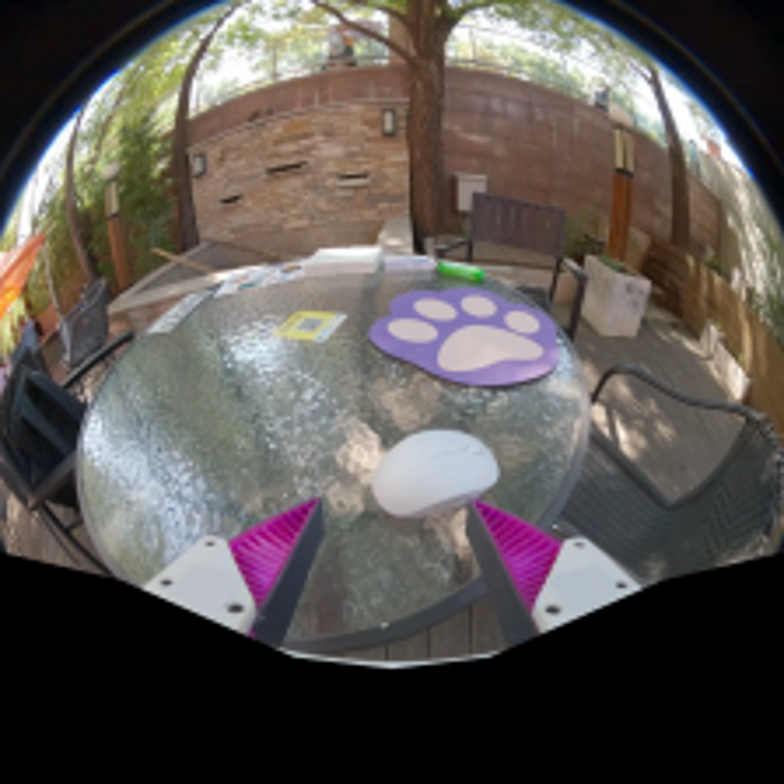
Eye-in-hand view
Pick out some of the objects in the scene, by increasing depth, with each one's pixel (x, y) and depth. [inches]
1. white computer mouse: [425, 474]; 8.0 in
2. purple paw mouse pad: [456, 334]; 15.8 in
3. yellow sticker card: [313, 327]; 17.0 in
4. green marker: [474, 274]; 22.2 in
5. black patio chair: [537, 229]; 49.2 in
6. white planter box: [614, 302]; 67.5 in

